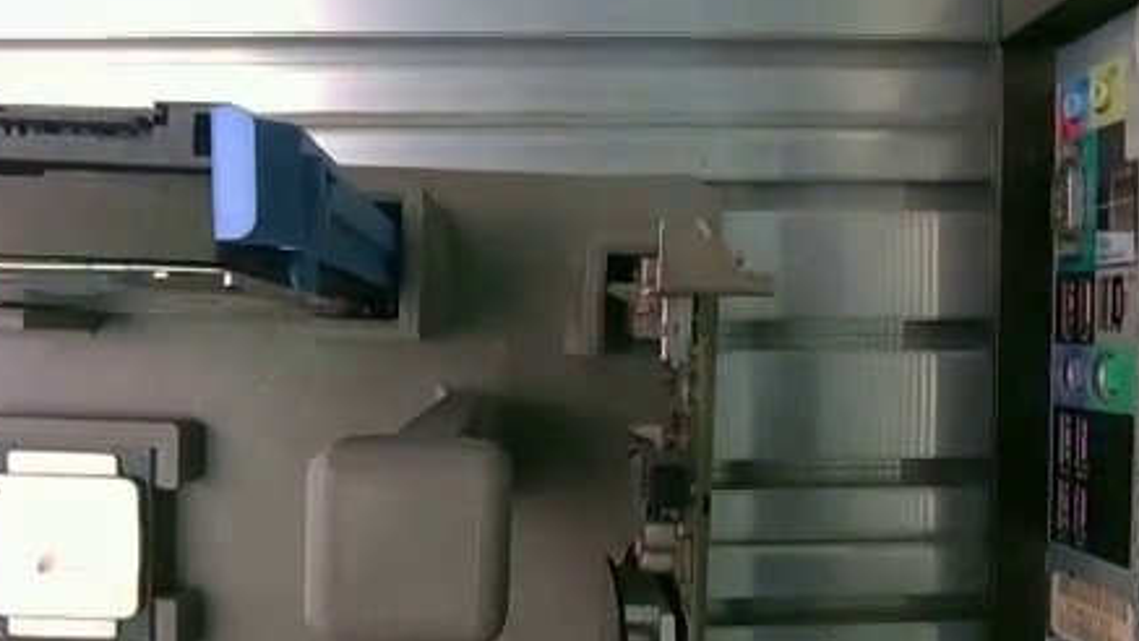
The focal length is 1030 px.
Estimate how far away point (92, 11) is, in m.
0.283
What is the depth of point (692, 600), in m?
0.213
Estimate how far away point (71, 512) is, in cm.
26.7
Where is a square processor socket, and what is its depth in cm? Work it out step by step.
Location: (58, 538)
Endpoints: (59, 475), (59, 618)
Size in pixels = 618 - 475 = 143 px
True size: about 3.8 cm
Depth = focal length * true size / size in pixels = 1030 * 3.8 / 143 = 27.4 cm
